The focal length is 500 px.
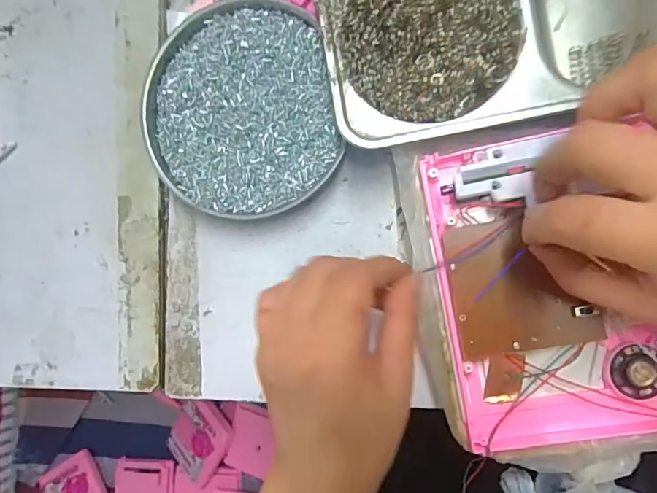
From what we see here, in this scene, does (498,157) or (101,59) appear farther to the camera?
(101,59)

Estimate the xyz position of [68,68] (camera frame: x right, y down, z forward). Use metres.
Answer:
(-0.181, -0.124, 0.366)

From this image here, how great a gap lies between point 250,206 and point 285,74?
0.278 feet

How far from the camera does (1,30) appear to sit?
38.2 cm

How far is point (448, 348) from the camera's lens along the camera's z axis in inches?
10.57

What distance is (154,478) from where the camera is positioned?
40.18 inches

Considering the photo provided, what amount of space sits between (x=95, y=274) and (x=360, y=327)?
0.216m

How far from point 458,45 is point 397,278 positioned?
0.434 feet

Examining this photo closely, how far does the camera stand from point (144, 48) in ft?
1.154

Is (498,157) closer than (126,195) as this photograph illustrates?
Yes

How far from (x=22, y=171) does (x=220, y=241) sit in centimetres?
15.7

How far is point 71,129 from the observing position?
0.365 metres

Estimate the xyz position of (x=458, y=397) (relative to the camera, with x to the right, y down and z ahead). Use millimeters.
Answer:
(71, 83, 265)

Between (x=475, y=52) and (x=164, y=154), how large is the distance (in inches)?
7.96

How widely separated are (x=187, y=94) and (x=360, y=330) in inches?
7.65

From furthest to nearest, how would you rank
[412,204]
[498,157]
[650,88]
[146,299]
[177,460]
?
1. [177,460]
2. [146,299]
3. [412,204]
4. [498,157]
5. [650,88]

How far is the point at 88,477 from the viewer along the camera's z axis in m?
1.050

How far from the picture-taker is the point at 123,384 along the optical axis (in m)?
0.345

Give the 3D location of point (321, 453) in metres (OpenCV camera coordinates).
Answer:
(-0.003, 0.093, 0.220)

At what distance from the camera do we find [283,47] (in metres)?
0.316

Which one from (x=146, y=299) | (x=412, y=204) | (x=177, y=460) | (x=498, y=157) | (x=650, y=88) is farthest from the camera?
(x=177, y=460)

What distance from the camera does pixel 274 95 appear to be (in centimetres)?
31.7

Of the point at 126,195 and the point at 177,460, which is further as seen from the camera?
the point at 177,460
